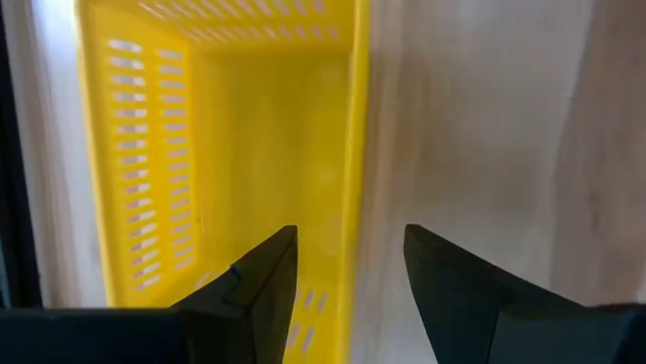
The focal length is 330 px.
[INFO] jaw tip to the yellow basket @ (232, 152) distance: 105 mm.
